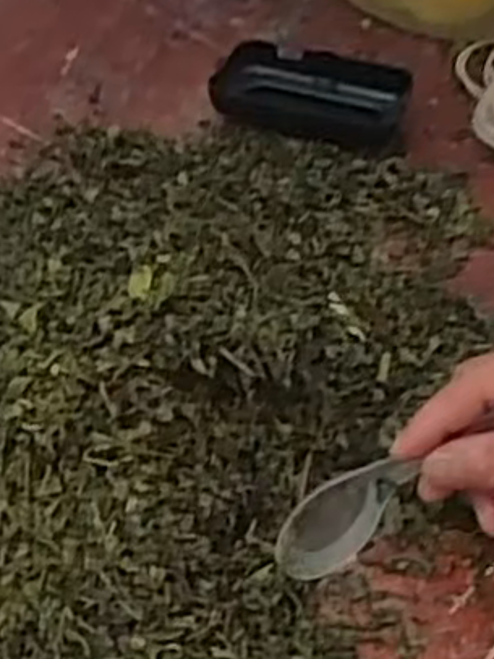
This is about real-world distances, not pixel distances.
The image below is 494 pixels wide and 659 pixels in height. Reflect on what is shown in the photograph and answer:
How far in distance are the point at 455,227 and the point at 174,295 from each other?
18.8 cm

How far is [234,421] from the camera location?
467mm

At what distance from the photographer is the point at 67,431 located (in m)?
0.435

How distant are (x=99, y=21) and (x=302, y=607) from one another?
42.1 cm

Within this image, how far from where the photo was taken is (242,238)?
554 millimetres

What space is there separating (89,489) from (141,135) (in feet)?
0.909

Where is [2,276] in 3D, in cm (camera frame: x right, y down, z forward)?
(-11.2, -2.4, 51.1)

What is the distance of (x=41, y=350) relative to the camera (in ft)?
1.508

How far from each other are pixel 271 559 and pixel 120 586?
0.235ft

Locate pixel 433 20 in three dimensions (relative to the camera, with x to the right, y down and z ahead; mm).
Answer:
(103, -172, 679)

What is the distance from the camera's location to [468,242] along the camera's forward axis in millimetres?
590

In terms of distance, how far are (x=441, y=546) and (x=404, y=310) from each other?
123 mm

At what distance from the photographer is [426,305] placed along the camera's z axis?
558 mm

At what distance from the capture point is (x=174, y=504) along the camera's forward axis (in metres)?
0.436

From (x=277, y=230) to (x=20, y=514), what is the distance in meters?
0.215

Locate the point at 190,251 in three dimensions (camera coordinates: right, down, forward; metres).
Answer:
(-0.027, -0.035, 0.526)

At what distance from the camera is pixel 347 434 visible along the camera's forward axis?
1.649 ft

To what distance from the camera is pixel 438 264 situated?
0.579 m
